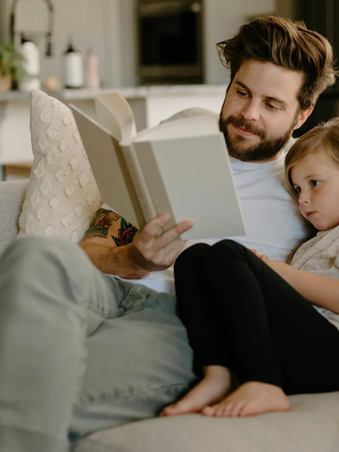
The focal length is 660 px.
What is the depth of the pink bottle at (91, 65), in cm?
414.5
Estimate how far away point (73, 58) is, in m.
3.807
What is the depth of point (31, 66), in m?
3.684
